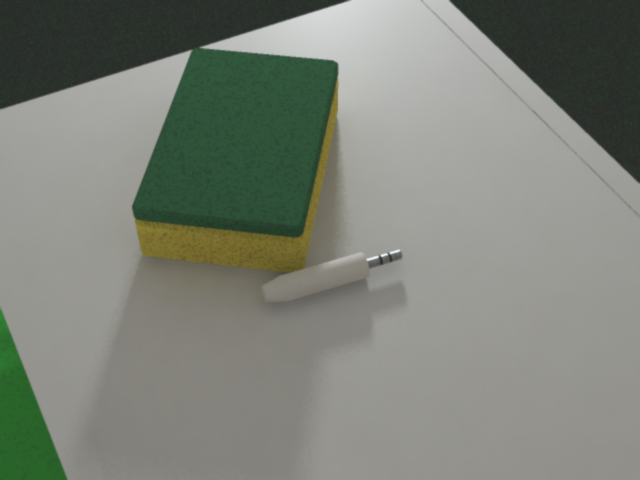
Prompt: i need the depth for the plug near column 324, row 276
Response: 342 mm

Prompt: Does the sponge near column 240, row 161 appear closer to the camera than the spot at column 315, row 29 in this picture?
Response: yes

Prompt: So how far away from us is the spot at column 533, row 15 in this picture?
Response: 2658 mm

